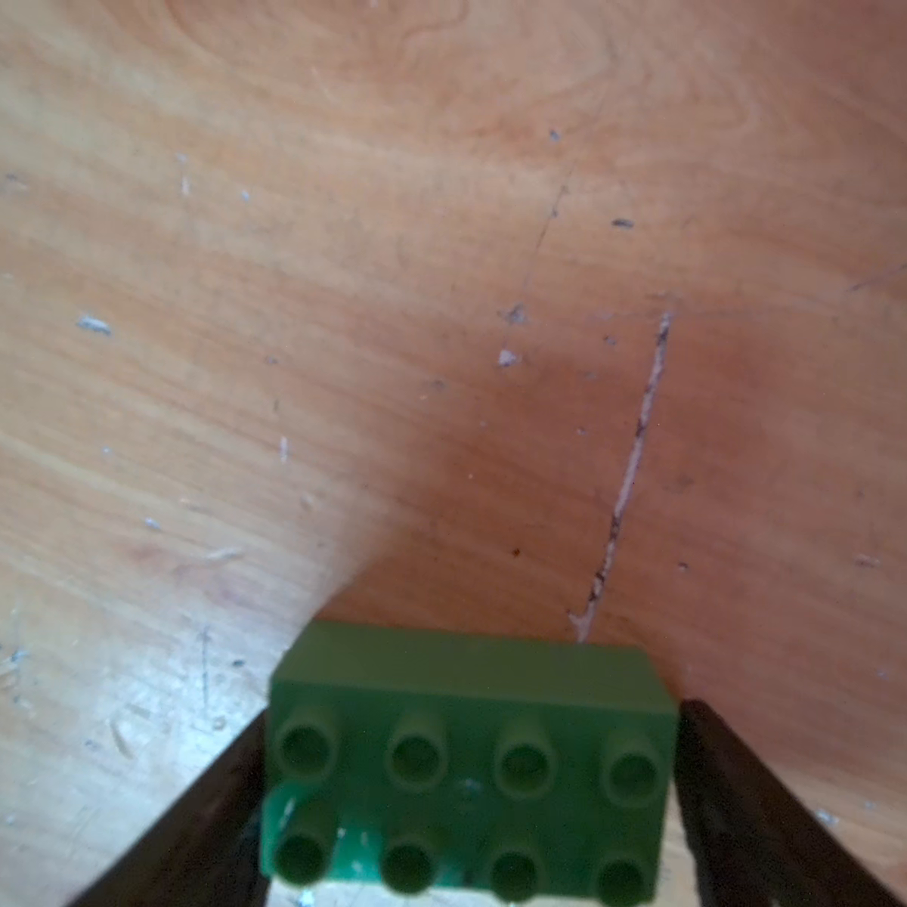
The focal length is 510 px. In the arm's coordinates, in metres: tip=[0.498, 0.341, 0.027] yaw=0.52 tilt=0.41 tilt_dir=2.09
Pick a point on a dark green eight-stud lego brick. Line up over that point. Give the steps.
Dark green eight-stud lego brick: pixel (472, 754)
Where the gripper would land: (491, 735)
Gap right in the picture ~ -0.003 m
Gap up in the picture ~ 0.009 m (as if seen from straight overhead; perspective puts the point's pixel below the landing spot)
Picture right, in the arm's axes = (cos(yaw), sin(yaw)) = (cos(0.52), sin(0.52)) = (0.868, 0.497)
Picture up, in the arm's axes = (-sin(yaw), cos(yaw)) = (-0.497, 0.868)
Move = gap right * picture right + gap up * picture up = -0.003 * (0.868, 0.497) + 0.009 * (-0.497, 0.868) = (-0.007, 0.006) m
Goal = tip + move = (0.498, 0.341) + (-0.007, 0.006) = (0.491, 0.347) m
Length of the move = sqrt((-0.007)**2 + 0.006**2) = 0.009 m
Lined up to begin with (within 0.02 m)? 0.009 < 0.02, so yes
